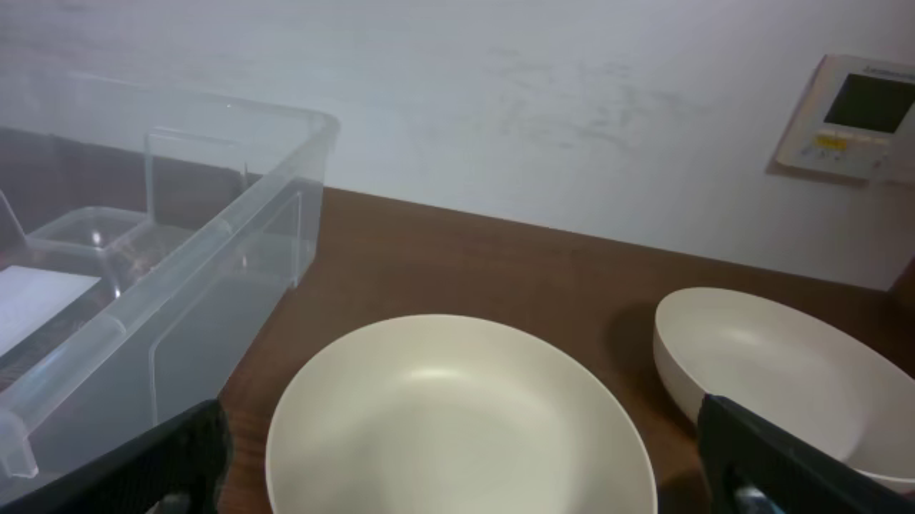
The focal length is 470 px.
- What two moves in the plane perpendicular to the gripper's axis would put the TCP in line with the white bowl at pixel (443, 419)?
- left 0.007m and down 0.155m
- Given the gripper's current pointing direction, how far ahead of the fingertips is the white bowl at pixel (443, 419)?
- around 0.162m
